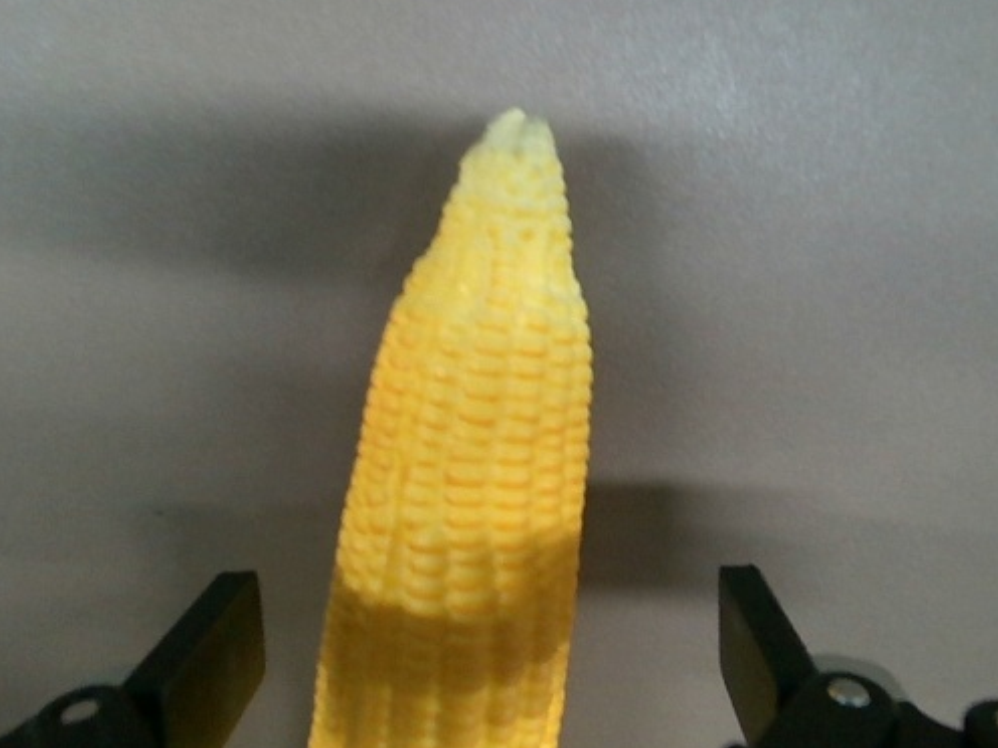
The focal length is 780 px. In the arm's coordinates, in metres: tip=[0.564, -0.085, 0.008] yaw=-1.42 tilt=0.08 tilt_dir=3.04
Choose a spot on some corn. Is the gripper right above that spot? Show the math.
Corn: pixel (455, 564)
Where the gripper would land: (493, 577)
Gap right in the picture: about -0.003 m
Gap up in the picture: about 0.022 m
Picture right, in the arm's axes = (cos(yaw), sin(yaw)) = (cos(-1.42), sin(-1.42)) = (0.150, -0.989)
Picture up, in the arm's axes = (-sin(yaw), cos(yaw)) = (0.989, 0.150)
Move = gap right * picture right + gap up * picture up = -0.003 * (0.150, -0.989) + 0.022 * (0.989, 0.150) = (0.021, 0.006) m
New position = tip + move = (0.564, -0.085) + (0.021, 0.006) = (0.585, -0.079) m
Length of the move = sqrt(0.021^2 + 0.006^2) = 0.022 m
Lined up (within 0.02 m)? 0.022 >= 0.02, so no
